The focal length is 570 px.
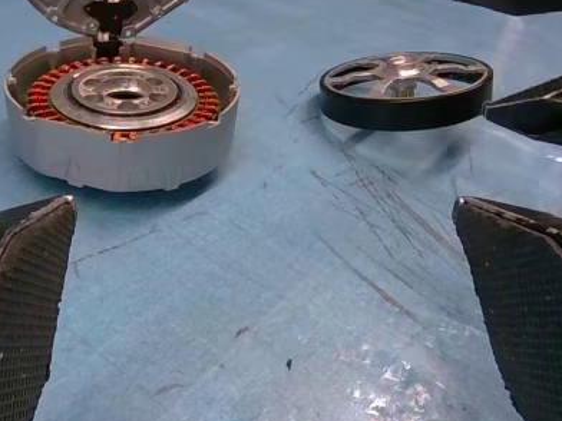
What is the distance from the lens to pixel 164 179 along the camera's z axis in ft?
0.67

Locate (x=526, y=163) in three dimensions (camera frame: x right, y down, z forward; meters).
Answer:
(0.116, -0.023, 0.282)

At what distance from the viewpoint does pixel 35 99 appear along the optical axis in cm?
20.4

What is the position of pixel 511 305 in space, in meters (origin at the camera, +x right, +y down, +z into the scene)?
(0.035, 0.015, 0.093)

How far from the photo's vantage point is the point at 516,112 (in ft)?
0.60

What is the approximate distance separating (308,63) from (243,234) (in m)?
0.17

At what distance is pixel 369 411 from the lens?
6.16 inches

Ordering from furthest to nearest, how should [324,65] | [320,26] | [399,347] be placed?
[320,26] → [324,65] → [399,347]

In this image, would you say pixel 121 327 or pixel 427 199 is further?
pixel 427 199

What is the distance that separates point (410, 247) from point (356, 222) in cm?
2.1

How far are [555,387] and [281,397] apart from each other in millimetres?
86

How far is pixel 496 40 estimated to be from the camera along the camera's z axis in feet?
1.44

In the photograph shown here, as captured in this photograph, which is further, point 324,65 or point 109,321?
point 324,65

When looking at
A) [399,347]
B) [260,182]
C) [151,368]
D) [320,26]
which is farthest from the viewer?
[320,26]

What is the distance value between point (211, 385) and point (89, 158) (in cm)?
9.1

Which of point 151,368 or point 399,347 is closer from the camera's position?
point 151,368

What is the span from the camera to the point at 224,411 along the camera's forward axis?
148mm

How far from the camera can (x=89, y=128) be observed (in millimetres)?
196

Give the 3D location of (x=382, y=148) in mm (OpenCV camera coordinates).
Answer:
(46, -29, 268)

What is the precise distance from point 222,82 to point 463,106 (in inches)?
4.19

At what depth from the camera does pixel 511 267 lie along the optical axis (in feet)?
0.30

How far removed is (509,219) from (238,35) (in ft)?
0.98

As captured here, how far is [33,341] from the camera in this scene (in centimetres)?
8.3
